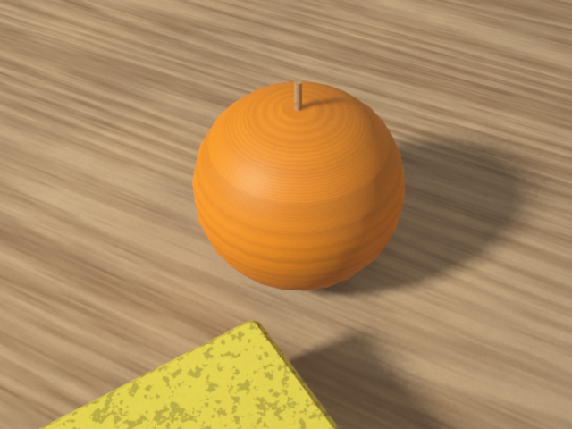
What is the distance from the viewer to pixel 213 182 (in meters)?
0.233

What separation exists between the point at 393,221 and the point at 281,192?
0.142 feet

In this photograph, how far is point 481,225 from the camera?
28.8 cm

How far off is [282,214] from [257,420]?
61 mm

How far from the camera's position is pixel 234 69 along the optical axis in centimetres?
36.3

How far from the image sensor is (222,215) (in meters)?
0.231

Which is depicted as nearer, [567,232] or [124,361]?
[124,361]

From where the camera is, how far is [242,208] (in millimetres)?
226

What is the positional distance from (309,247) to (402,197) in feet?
0.132

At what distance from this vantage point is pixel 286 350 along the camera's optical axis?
0.249m

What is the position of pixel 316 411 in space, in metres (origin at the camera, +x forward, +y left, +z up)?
(0.198, -0.008, -0.053)

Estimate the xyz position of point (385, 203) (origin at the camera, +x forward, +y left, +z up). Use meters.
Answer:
(0.233, -0.031, 0.004)

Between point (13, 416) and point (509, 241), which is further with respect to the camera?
point (509, 241)

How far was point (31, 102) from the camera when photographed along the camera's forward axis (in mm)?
347

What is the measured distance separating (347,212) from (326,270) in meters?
0.022

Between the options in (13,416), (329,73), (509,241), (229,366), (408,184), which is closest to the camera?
(229,366)

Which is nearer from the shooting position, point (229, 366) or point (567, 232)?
point (229, 366)

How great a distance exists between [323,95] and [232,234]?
0.054 metres

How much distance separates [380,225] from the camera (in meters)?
0.234

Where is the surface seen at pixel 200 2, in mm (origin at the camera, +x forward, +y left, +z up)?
(408, 47, 117)

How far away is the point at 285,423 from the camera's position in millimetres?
196

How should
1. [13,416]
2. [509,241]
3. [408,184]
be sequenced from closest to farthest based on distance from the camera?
[13,416], [509,241], [408,184]

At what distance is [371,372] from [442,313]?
3.6 centimetres
